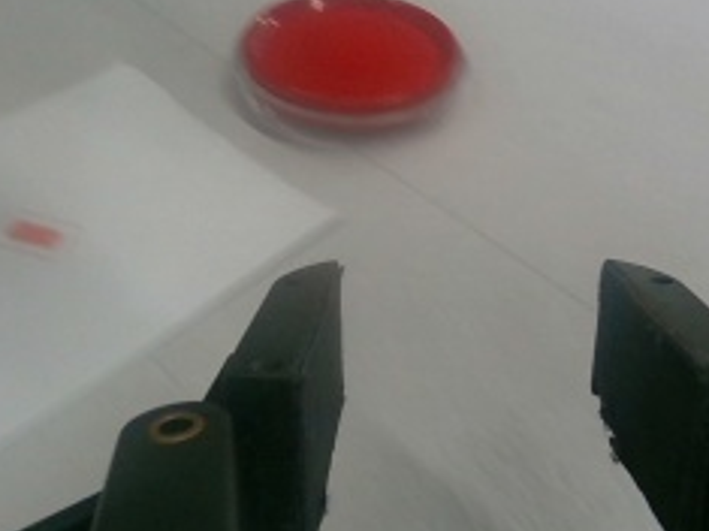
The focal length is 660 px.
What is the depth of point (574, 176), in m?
0.21
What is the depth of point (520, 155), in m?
0.22
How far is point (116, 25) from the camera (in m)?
0.25
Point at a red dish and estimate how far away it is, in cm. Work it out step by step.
Pixel: (354, 58)
Edges: (242, 58), (460, 58)
Size in the image = 460 − 242 = 218 px
Physical size ≈ 7.3 cm
Depth = focal length × physical size ÷ size in the image = 660 × 7.3 ÷ 218 = 22.1 cm
